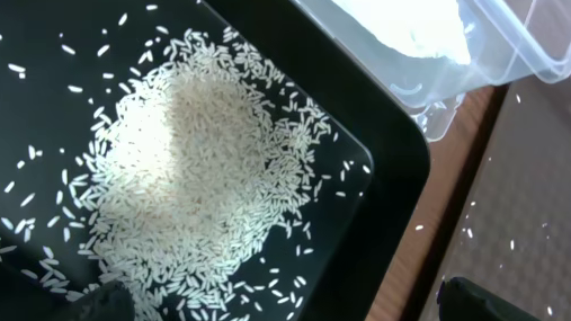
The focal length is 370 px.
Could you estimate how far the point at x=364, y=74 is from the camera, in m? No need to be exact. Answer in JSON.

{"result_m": 0.21}

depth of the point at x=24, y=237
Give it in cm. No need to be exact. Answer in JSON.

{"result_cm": 16}

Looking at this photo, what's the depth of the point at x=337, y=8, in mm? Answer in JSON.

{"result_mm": 231}

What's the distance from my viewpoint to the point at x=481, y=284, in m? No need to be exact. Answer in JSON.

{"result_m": 0.28}

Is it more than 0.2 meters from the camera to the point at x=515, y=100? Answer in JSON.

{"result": true}

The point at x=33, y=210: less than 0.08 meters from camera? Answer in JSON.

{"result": false}

